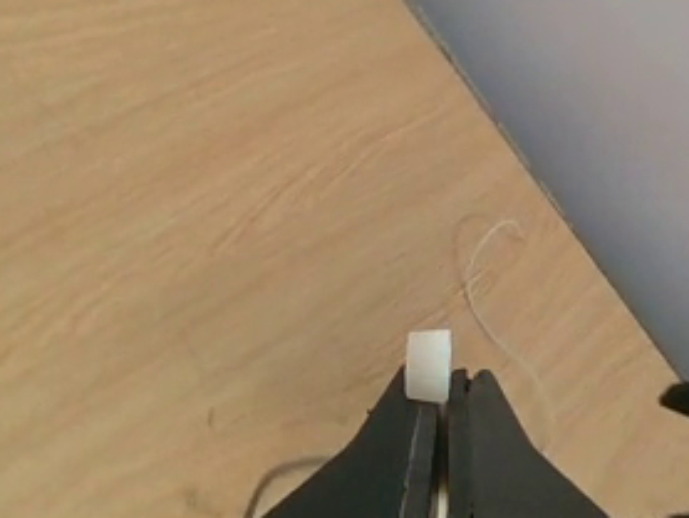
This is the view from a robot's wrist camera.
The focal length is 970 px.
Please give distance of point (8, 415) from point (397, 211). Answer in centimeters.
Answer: 31.7 centimeters.
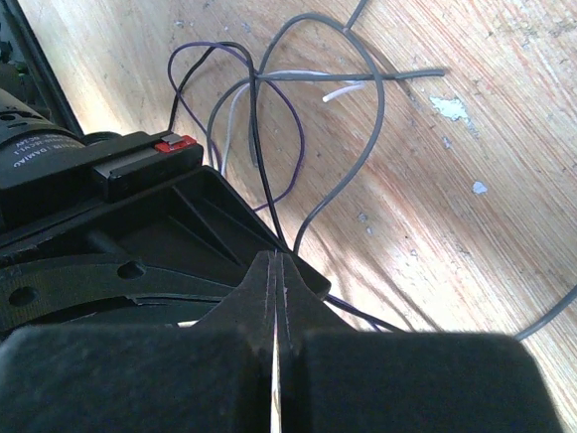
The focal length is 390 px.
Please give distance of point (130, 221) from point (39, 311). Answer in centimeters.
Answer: 4.3 centimeters.
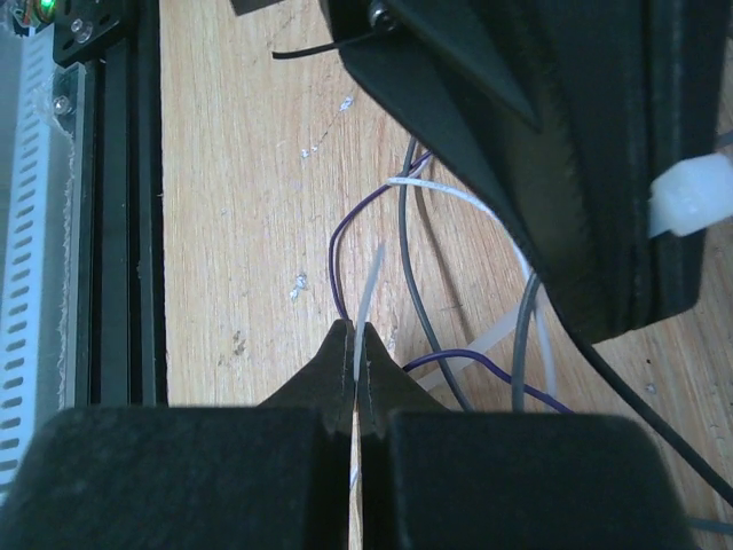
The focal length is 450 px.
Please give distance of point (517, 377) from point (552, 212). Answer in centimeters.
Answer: 9.6 centimeters.
